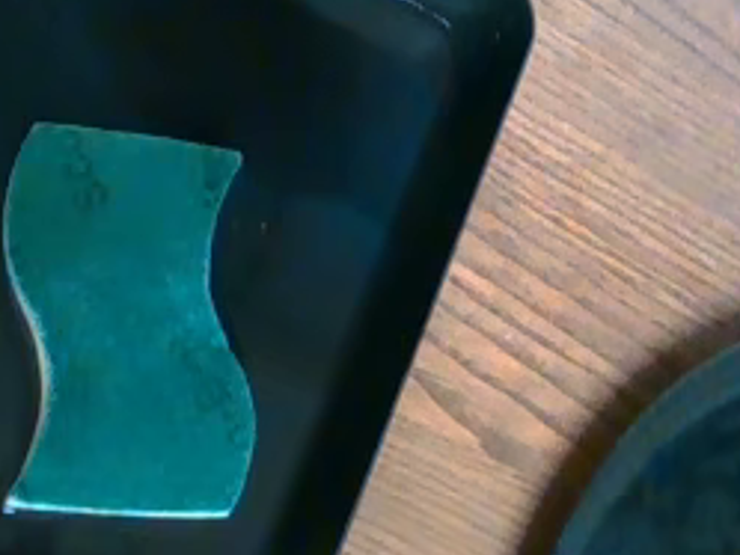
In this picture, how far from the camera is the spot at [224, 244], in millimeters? 328 mm
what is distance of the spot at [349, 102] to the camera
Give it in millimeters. 358 mm
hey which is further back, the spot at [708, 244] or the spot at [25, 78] the spot at [708, 244]
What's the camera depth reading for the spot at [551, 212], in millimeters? 390 mm
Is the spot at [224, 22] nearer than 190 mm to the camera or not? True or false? false
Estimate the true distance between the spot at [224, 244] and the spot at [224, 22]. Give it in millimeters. 82 mm
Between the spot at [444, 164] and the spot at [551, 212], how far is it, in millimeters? 56 mm
